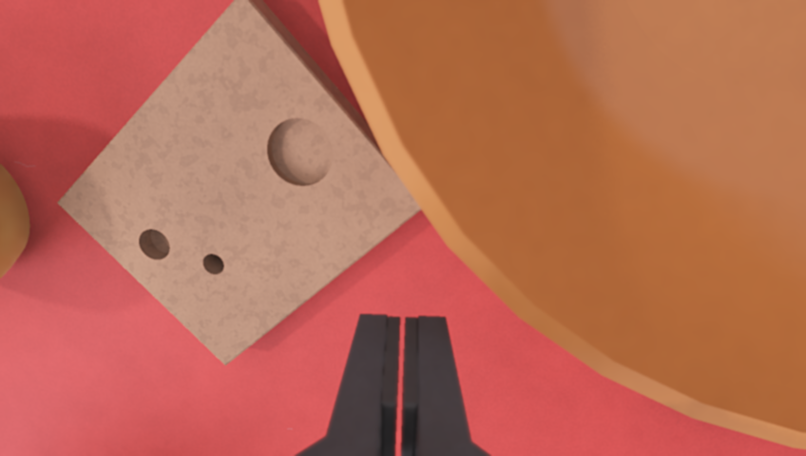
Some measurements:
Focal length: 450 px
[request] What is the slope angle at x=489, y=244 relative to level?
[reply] 69 degrees.
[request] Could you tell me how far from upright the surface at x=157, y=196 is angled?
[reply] 90 degrees.
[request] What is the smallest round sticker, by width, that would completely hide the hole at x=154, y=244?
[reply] 0.9 centimetres.
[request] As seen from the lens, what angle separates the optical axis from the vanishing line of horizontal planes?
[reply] 71 degrees.
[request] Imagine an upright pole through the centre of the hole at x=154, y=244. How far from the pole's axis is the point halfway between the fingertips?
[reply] 7.2 centimetres.
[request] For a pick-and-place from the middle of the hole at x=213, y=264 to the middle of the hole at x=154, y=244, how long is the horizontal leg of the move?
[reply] 1.7 centimetres.
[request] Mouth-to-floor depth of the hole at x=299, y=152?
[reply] 0.3 centimetres.
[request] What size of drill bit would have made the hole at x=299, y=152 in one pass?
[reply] 1.7 centimetres.
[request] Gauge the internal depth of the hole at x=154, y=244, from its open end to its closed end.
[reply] 0.5 centimetres.
